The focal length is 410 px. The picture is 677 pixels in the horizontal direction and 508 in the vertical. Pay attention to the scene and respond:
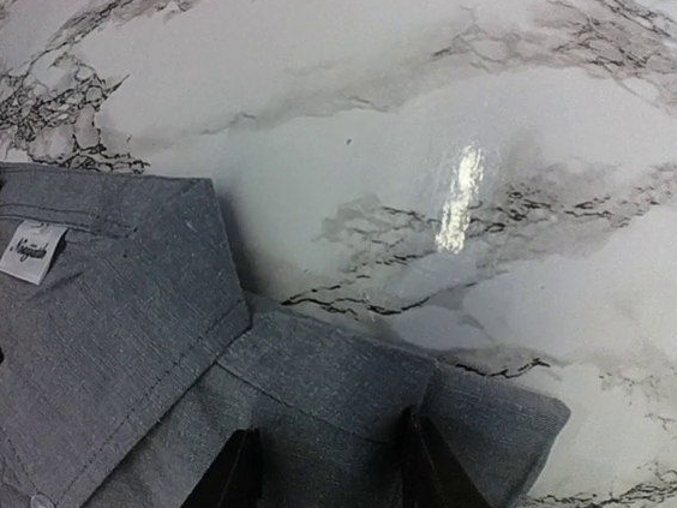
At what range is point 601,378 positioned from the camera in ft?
0.34

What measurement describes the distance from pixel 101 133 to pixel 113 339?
0.353ft

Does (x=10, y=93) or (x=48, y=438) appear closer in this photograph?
(x=48, y=438)

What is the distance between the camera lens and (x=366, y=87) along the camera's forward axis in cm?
12.8

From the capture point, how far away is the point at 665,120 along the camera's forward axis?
0.10 metres

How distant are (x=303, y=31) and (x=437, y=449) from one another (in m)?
0.14

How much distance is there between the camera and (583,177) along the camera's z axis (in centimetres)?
10.9

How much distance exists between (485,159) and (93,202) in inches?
5.10

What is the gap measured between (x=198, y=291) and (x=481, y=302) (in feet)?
0.26

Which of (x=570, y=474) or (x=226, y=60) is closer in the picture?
(x=570, y=474)

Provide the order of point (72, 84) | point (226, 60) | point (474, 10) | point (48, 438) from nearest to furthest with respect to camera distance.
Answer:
point (48, 438) → point (474, 10) → point (226, 60) → point (72, 84)

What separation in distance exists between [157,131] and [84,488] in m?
0.13

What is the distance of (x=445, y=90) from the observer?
0.12 m

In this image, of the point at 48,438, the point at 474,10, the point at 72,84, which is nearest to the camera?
the point at 48,438

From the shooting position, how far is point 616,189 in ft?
0.35

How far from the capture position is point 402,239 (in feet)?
0.40

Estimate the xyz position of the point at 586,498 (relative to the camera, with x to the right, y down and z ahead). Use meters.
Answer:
(0.080, 0.078, 0.100)

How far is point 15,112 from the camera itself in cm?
18.2

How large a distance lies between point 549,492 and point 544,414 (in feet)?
0.13

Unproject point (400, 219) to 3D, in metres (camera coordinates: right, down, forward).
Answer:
(0.019, -0.010, 0.123)

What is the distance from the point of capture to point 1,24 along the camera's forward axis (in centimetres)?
20.4

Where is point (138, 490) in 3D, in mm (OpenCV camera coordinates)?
(-56, 69, 96)
